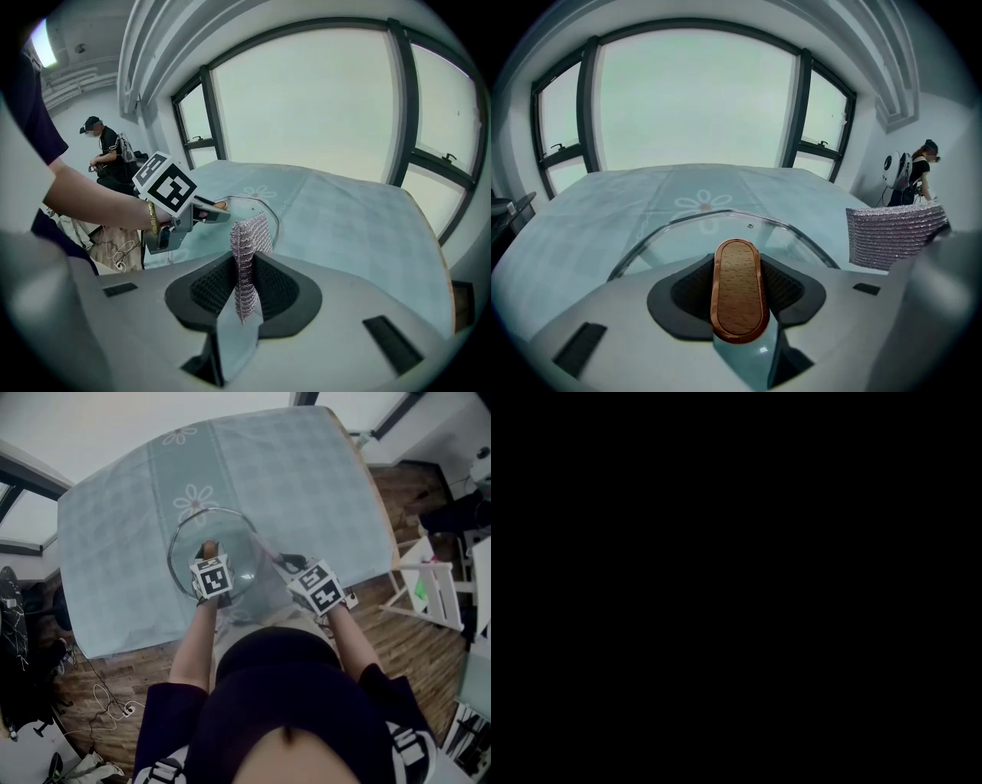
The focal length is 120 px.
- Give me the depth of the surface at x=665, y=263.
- 5.3 inches
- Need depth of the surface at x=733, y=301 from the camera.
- 2.5 inches
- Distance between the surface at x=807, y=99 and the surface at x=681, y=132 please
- 41.9 inches
